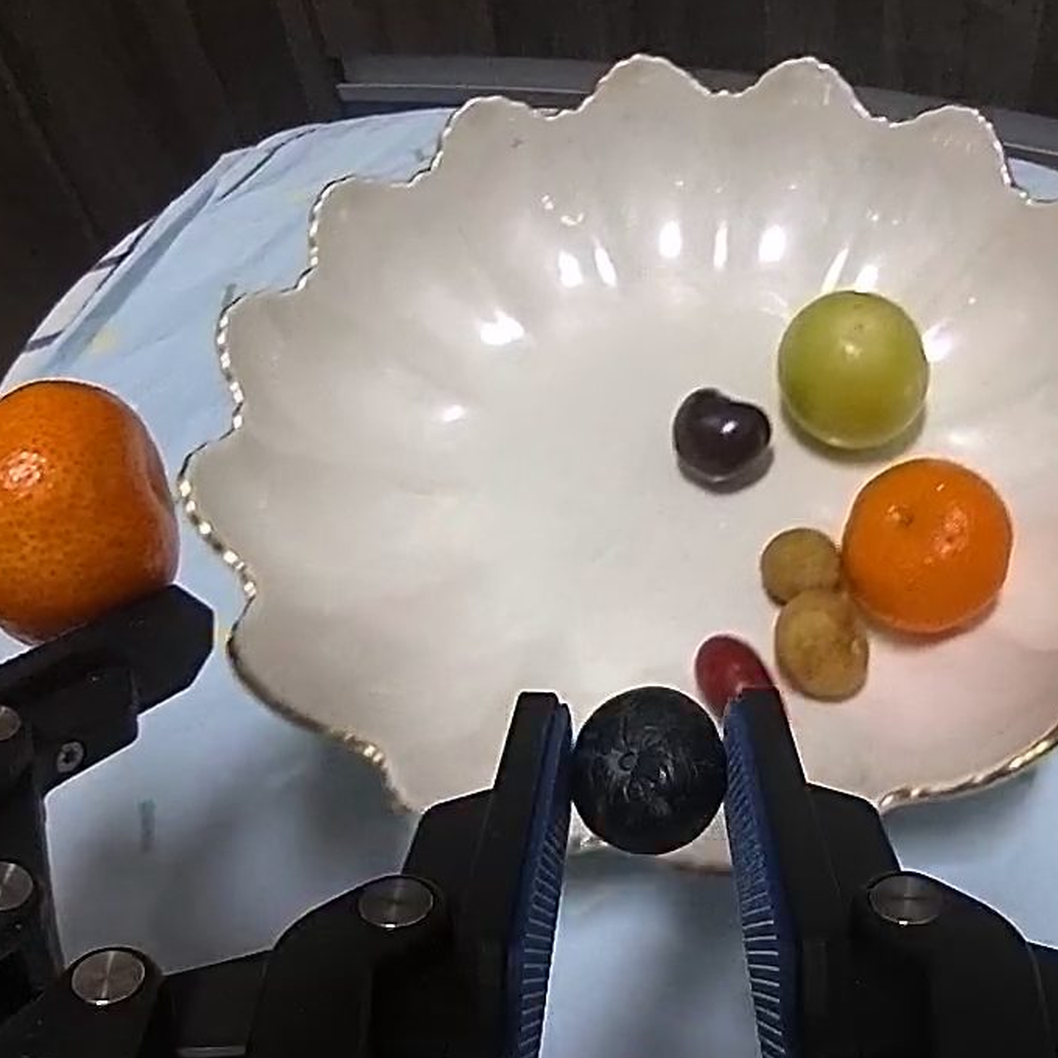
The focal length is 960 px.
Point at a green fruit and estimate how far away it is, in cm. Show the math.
Position in the image: (850, 355)
Edge pixels: (853, 291), (853, 448)
Size in the image = 448 - 291 = 157 px
Physical size ≈ 4.8 cm
Distance from the camera = focal length × physical size / size in the image = 960 × 4.8 / 157 = 29.4 cm
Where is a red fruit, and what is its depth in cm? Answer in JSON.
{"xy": [721, 663], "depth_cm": 24.8}
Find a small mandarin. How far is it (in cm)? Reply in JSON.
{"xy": [55, 509], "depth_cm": 12.2}
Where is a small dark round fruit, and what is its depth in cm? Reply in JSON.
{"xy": [651, 755], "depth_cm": 11.5}
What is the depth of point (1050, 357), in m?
0.28
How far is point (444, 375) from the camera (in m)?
0.33
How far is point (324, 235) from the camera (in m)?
0.31
